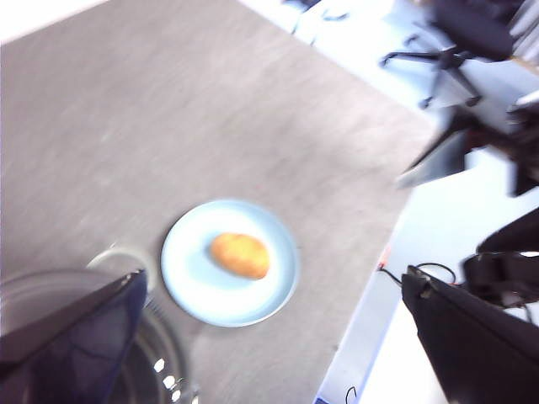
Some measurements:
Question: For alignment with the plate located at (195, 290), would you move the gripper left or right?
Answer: Left

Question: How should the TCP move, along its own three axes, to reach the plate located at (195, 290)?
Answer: Left: 112 mm; down: 230 mm; forward: 350 mm

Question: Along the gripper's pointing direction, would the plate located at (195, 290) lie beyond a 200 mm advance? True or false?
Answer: True

